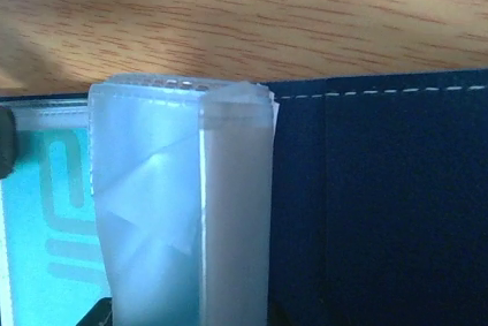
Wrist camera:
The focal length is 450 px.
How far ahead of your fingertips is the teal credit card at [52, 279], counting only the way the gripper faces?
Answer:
0.8 inches
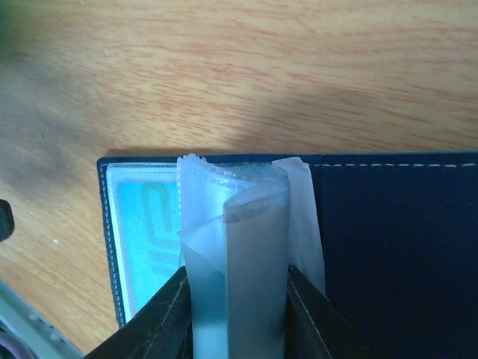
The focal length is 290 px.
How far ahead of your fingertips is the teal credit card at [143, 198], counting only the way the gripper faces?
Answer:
1.0 inches
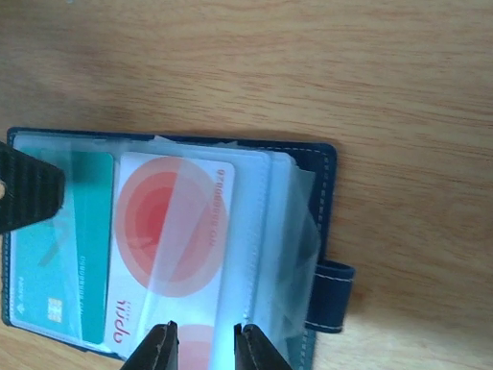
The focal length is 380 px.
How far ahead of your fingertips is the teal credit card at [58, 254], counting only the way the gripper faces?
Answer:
3.0 inches
